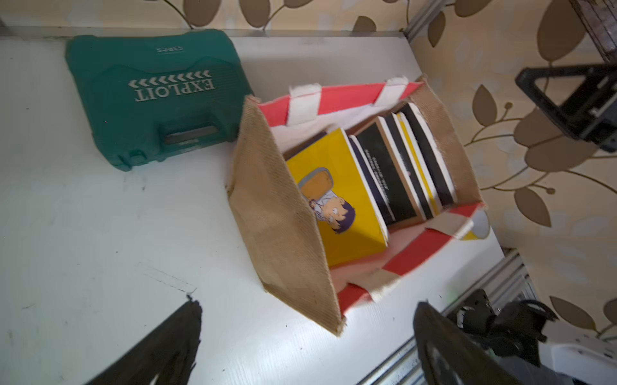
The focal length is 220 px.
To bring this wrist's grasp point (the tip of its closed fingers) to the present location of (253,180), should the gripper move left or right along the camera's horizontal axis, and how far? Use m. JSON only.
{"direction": "left", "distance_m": 0.059}

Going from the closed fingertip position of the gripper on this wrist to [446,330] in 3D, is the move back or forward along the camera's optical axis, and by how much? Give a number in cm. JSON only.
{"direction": "back", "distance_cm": 2.0}

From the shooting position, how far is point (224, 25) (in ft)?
1.568

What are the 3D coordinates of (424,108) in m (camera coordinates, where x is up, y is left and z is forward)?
(0.111, -0.166, 0.306)

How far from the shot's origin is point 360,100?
26.1cm

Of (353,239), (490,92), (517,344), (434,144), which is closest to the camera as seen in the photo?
(353,239)

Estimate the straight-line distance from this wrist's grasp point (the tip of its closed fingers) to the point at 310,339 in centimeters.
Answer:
34.1

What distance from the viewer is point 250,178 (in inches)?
9.39

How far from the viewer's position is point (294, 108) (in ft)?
0.672

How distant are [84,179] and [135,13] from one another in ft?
1.005

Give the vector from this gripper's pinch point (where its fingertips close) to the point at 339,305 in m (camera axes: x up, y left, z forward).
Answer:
(-0.031, -0.024, 0.068)

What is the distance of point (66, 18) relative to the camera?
36.4 centimetres

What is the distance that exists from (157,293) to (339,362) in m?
0.322

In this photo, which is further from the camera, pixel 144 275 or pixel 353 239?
pixel 144 275

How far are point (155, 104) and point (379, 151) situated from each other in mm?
342

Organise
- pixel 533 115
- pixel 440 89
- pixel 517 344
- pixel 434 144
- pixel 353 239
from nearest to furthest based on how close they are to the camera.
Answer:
pixel 353 239 < pixel 434 144 < pixel 517 344 < pixel 533 115 < pixel 440 89

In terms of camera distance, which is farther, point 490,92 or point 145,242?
point 490,92

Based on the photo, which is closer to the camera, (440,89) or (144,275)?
(144,275)

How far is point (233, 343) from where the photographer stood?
1.098 ft

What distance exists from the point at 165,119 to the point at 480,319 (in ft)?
2.259

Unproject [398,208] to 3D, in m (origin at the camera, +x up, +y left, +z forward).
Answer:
(-0.021, -0.126, 0.296)

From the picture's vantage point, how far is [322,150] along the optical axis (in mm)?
275

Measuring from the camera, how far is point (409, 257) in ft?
0.715

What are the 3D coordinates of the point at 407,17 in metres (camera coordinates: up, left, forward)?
(0.486, -0.299, 0.638)

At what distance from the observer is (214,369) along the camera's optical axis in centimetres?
31.9

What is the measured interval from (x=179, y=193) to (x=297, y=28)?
47.7 cm

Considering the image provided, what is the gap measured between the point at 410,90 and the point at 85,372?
547mm
